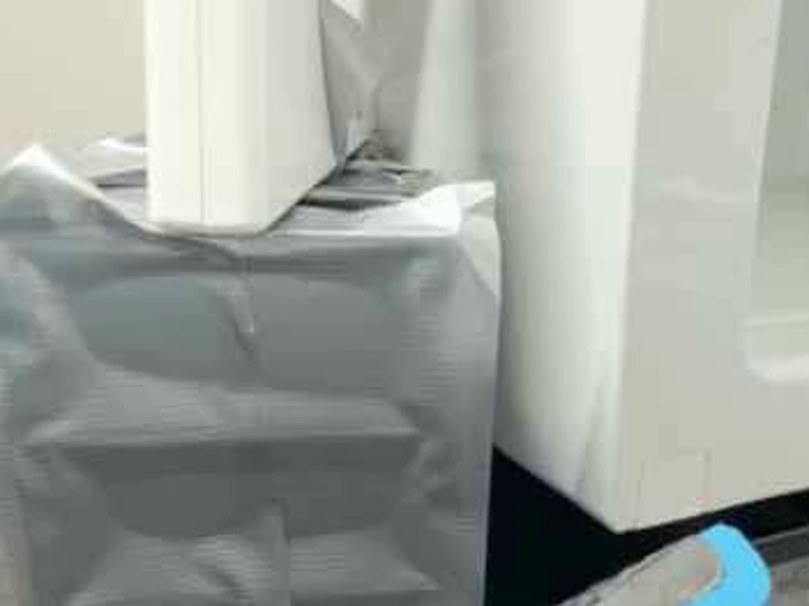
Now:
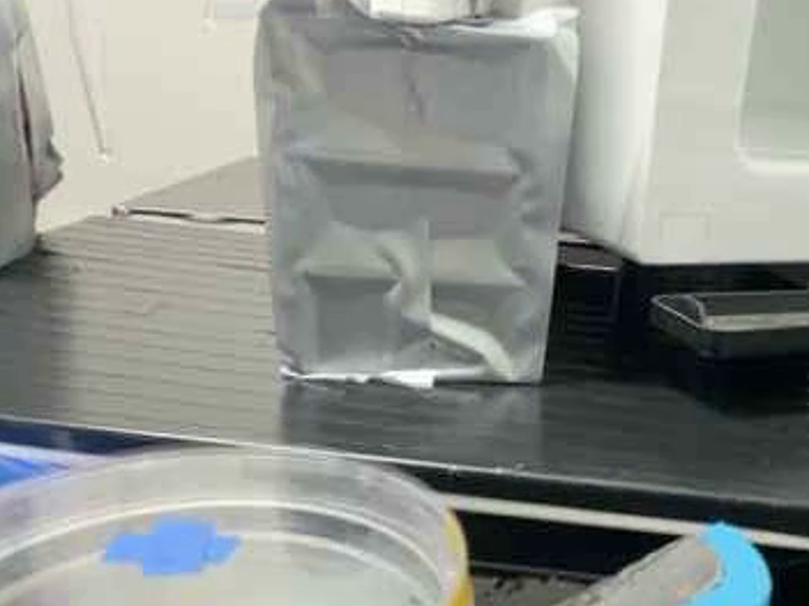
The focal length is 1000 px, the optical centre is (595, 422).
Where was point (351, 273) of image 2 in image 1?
[160, 605]
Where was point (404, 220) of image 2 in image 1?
[240, 518]
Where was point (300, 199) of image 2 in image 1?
[62, 510]
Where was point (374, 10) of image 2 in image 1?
[154, 220]
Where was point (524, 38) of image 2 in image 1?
[410, 240]
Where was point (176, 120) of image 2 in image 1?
hidden
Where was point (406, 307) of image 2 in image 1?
out of view
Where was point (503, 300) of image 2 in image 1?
out of view
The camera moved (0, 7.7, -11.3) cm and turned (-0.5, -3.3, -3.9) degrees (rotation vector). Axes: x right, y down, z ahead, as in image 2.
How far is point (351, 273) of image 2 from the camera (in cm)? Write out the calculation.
Same point in image 1: (160, 605)
Lens distortion: small
With the camera's turn undone = (160, 605) rotated by (0.5, 3.3, 3.9) degrees = (217, 565)
Parallax in y = 565 - 273 = 292 px
Pixels from centre = 565 - 422 = 143 px
Depth = (focal length * move down - pixels from centre * move ahead) / parallax = (1000 * 7.7 - 143 * (-11.3)) / 292 = (7700 - (-1615.9)) / 292 = 9315.9 / 292 = 31.9 cm
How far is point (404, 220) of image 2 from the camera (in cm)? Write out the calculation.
Same point in image 1: (240, 518)
Lens distortion: small
With the camera's turn undone = (240, 518) rotated by (0.5, 3.3, 3.9) degrees = (299, 486)
Parallax in y = 486 - 220 = 266 px
Pixels from centre = 486 - 422 = 64 px
Depth = (focal length * move down - pixels from centre * move ahead) / parallax = (1000 * 7.7 - 64 * (-11.3)) / 266 = (7700 - (-723.2)) / 266 = 8423.2 / 266 = 31.7 cm
